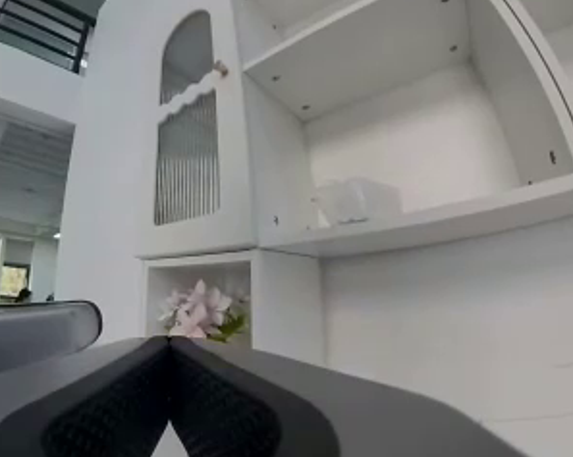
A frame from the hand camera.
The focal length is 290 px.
Let me check the distance from the spot at column 413, row 253 to the spot at column 301, row 176.
A. 5 in
B. 7 in
C. 10 in
D. 3 in
Answer: C. 10 in
what depth is the spot at column 301, row 176 at
A. 110 in
B. 24 in
C. 67 in
D. 40 in
Answer: B. 24 in
Work out how far the spot at column 423, row 110 is from the camera's viewpoint.
A. 39 in
B. 23 in
Answer: B. 23 in
Compare the depth of the spot at column 413, row 253 and the spot at column 47, row 10. Which is farther?
A. the spot at column 413, row 253
B. the spot at column 47, row 10
Answer: B. the spot at column 47, row 10
